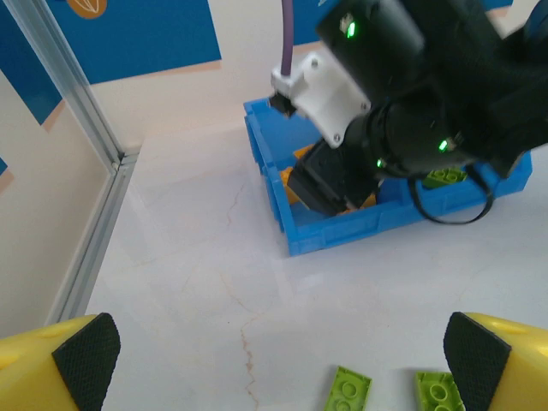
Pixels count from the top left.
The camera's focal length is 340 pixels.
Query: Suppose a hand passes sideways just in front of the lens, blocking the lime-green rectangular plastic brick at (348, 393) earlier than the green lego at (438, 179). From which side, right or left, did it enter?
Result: Left
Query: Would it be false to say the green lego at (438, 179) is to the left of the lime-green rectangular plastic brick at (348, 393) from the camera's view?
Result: Yes
